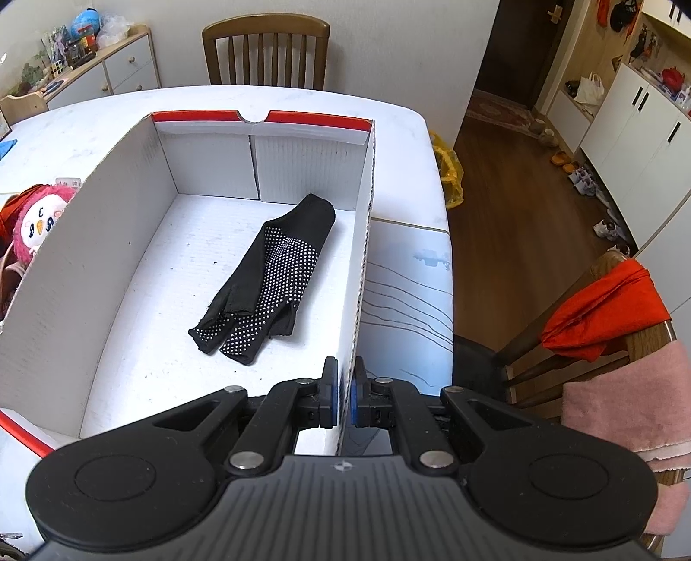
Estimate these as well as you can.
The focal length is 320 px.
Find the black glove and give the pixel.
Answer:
[268, 276]
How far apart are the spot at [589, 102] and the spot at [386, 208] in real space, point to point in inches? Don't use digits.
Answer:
Ninety-nine inches
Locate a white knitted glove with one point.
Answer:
No white knitted glove in view
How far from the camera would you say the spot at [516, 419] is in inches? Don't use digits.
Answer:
Three inches
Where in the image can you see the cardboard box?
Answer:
[108, 241]
